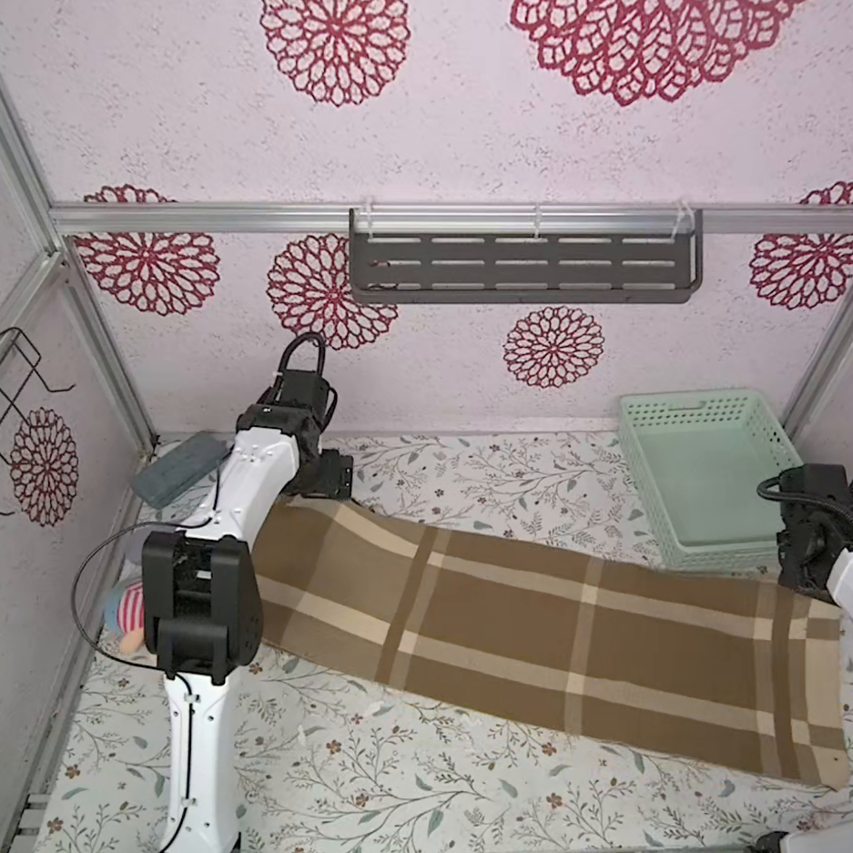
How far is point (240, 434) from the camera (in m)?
0.739
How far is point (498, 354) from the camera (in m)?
1.159
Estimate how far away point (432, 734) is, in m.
0.895
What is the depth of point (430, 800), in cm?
84.4
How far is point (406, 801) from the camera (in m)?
0.841
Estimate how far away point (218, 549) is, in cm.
59.9
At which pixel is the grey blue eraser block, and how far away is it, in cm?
(172, 473), 114.7 cm
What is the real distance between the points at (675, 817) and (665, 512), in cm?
42.4
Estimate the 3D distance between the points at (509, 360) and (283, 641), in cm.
59.9
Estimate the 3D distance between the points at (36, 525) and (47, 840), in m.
0.410
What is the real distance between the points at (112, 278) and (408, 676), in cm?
74.4
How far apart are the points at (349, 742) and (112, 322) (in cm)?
75.7
